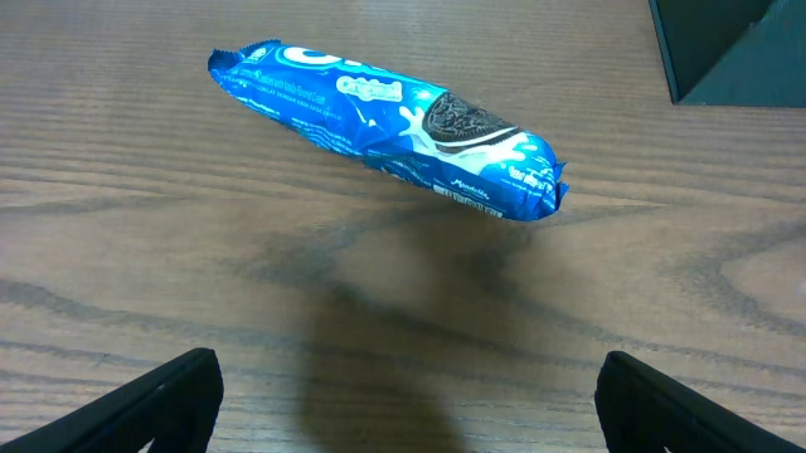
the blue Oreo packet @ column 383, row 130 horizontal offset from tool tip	1.0 cm to the left
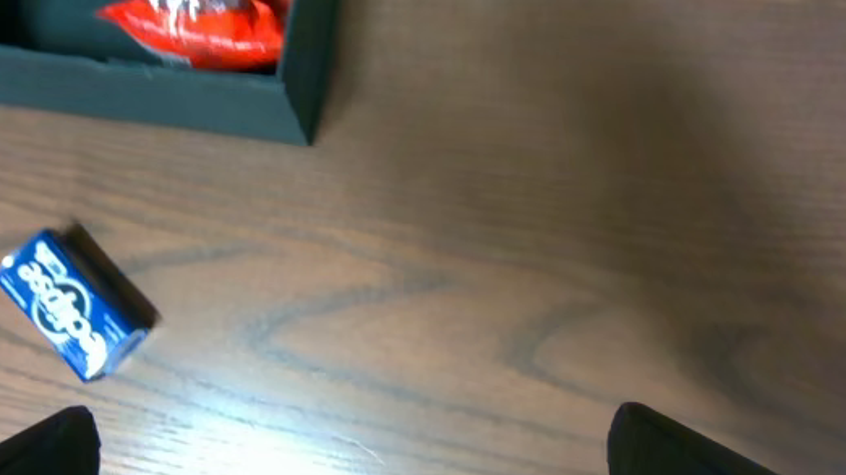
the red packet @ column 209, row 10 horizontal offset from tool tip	6.5 cm to the left
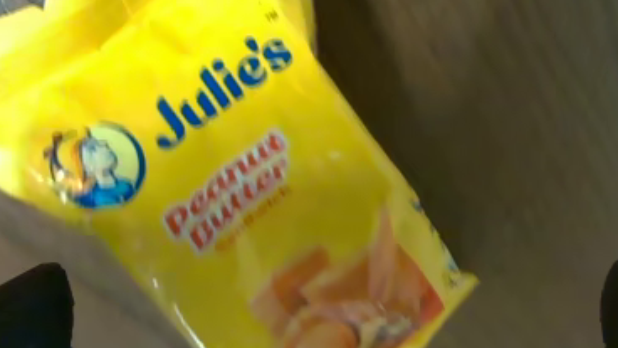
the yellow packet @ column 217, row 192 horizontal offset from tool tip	1.8 cm to the left
